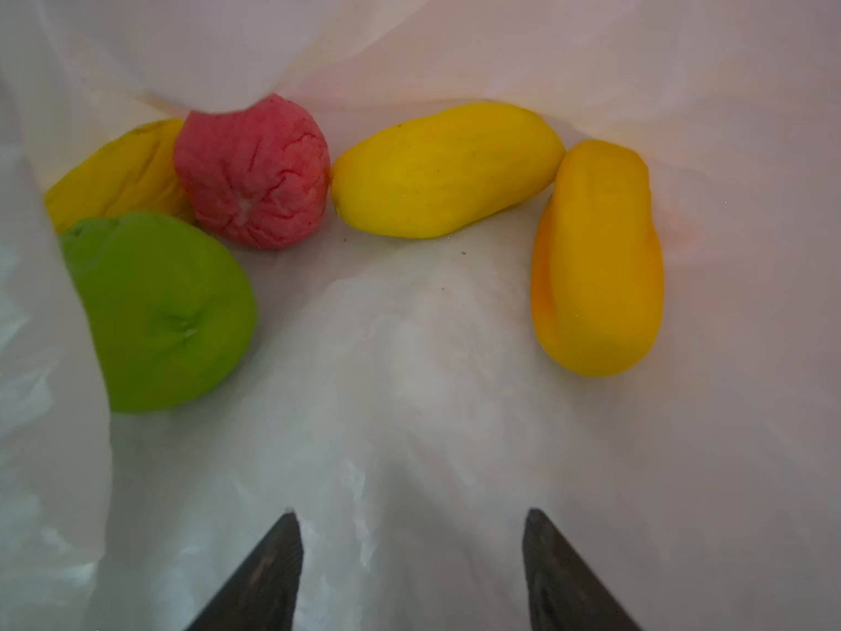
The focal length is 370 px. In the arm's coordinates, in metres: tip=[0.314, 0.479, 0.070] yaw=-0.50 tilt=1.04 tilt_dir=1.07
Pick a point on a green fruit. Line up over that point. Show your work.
Green fruit: pixel (165, 313)
Spot straight below the gripper: (404, 546)
Gap right in the image ≈ -0.087 m
Gap up in the image ≈ 0.068 m
Image right, in the arm's axes = (cos(yaw), sin(yaw)) = (cos(-0.50), sin(-0.50)) = (0.878, -0.479)
Image up, in the arm's axes = (-sin(yaw), cos(yaw)) = (0.479, 0.878)
Move = gap right * image right + gap up * image up = -0.087 * (0.878, -0.479) + 0.068 * (0.479, 0.878) = (-0.044, 0.101) m
New position = tip + move = (0.314, 0.479) + (-0.044, 0.101) = (0.270, 0.580) m
Length of the move = sqrt((-0.044)^2 + 0.101^2) = 0.110 m
Lined up before the move (within 0.02 m)? 0.110 >= 0.02, so no
